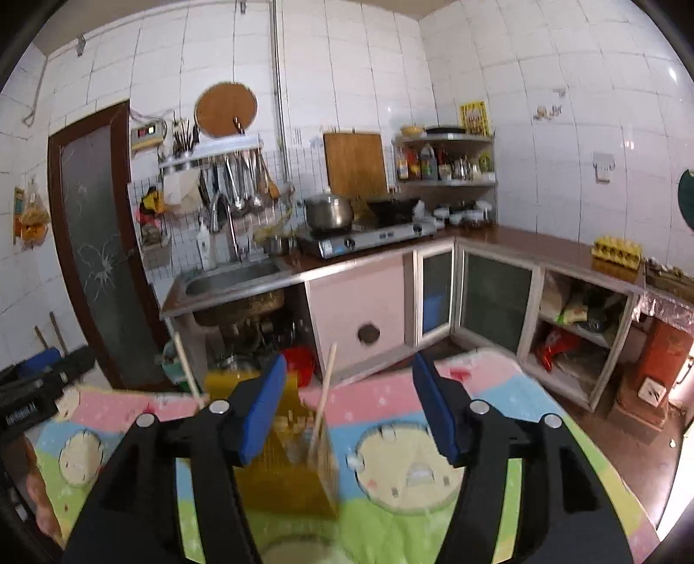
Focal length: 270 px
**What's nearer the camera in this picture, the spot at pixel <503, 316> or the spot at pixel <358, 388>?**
When the spot at pixel <503, 316> and the spot at pixel <358, 388> are compared by distance to the camera, the closer is the spot at pixel <358, 388>.

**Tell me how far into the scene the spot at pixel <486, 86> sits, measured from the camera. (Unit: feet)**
Looking through the camera, the spot at pixel <486, 86> is about 4.4 feet away.

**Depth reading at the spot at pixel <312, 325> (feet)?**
From where the picture was taken, the spot at pixel <312, 325> is about 3.9 feet away.

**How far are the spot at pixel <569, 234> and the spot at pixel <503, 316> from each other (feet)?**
The straight-line distance between the spot at pixel <569, 234> and the spot at pixel <503, 316> is 2.4 feet.

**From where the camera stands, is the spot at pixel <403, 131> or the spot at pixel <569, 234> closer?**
In this photo, of the spot at pixel <403, 131> and the spot at pixel <569, 234>, the one closer to the camera is the spot at pixel <569, 234>.

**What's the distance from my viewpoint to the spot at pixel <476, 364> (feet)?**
The distance between the lens and the spot at pixel <476, 364> is 1.4 feet.

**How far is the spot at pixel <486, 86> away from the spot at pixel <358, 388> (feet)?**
The straight-line distance between the spot at pixel <486, 86> and the spot at pixel <358, 388> is 6.9 feet.

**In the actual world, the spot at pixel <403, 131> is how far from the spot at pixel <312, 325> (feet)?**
From the spot at pixel <403, 131> to the spot at pixel <312, 325> it is 4.7 feet.

